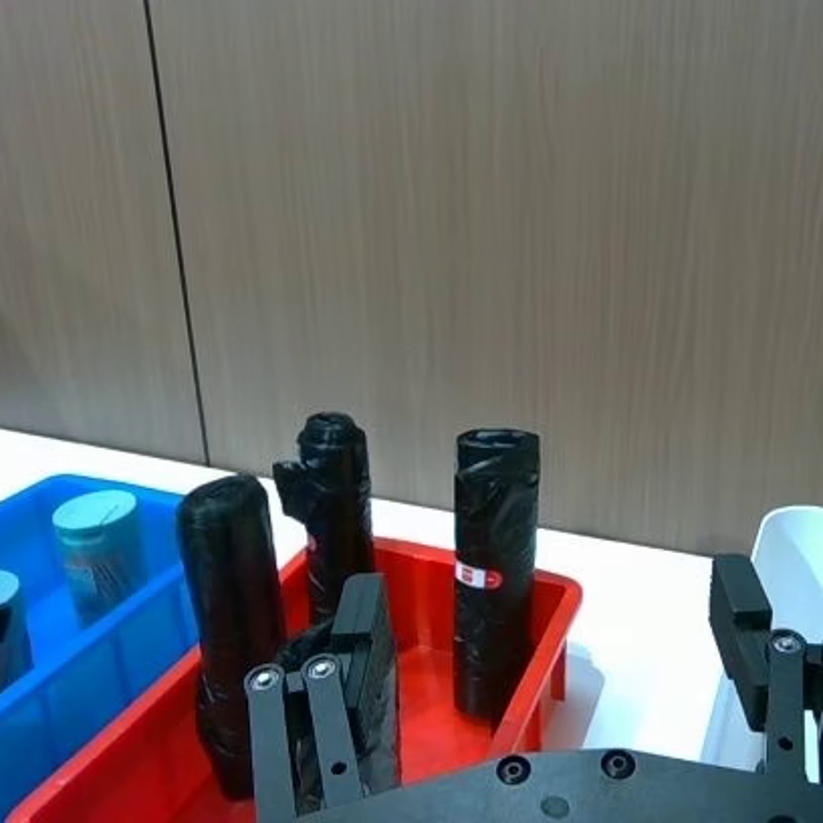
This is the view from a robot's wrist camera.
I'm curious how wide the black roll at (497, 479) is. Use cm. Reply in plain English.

Around 4.1 centimetres, I'd say.

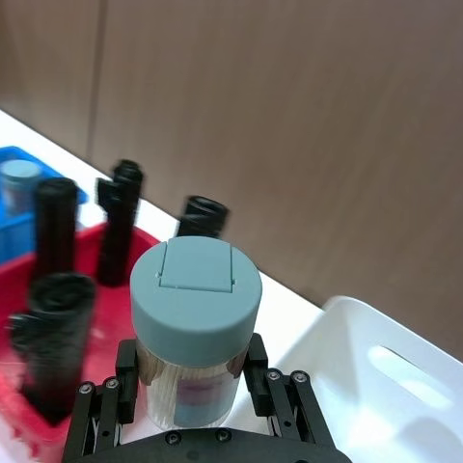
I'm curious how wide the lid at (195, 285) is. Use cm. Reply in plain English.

Around 4.2 centimetres, I'd say.

